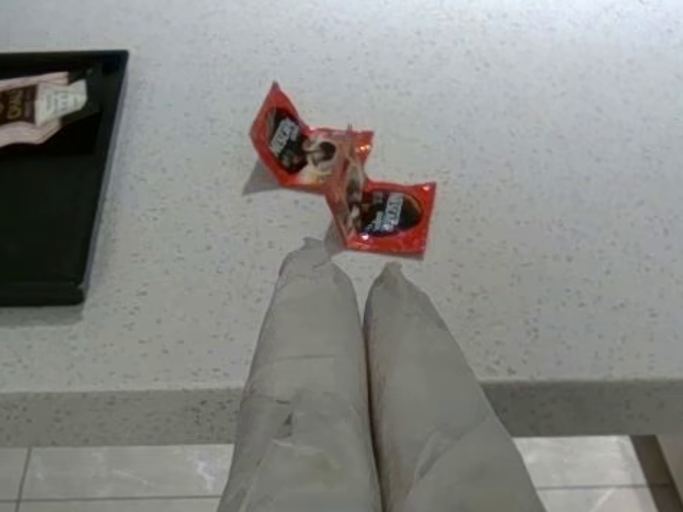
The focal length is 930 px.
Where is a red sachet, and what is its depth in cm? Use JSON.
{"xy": [381, 209], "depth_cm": 49.2}
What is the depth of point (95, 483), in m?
1.517
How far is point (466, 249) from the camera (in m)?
0.472
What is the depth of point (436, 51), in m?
0.625
